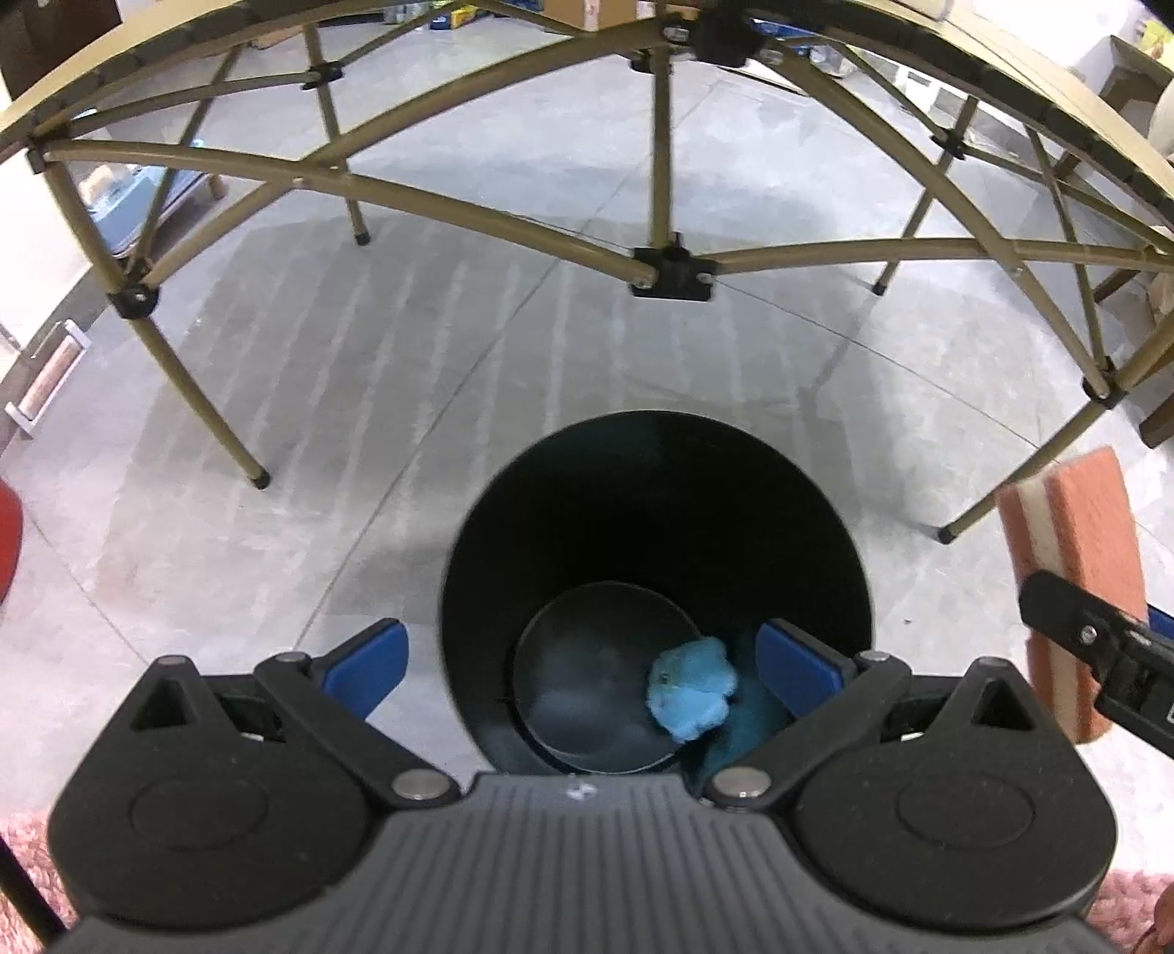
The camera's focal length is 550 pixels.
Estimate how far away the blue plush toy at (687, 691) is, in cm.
48.0
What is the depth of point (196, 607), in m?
0.503
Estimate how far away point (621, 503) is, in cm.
38.5
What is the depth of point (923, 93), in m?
1.223
